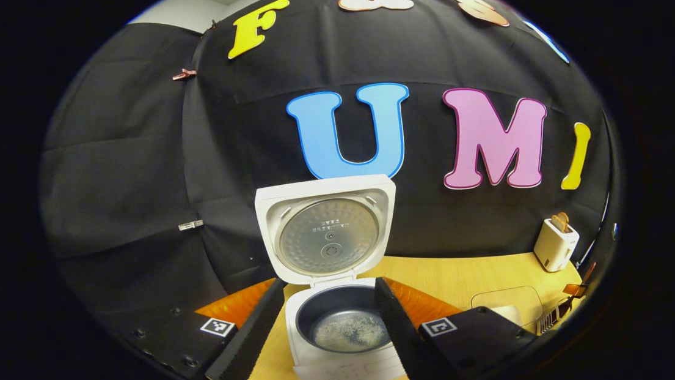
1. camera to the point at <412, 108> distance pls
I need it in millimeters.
It's 442 mm away.
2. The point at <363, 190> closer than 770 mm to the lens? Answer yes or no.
yes
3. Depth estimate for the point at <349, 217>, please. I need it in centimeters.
About 35.6 cm.
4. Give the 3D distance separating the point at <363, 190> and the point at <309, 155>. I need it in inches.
Just about 12.0 in.
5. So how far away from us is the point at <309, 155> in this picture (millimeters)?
583 mm, roughly.
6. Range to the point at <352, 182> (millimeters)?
Its depth is about 335 mm.
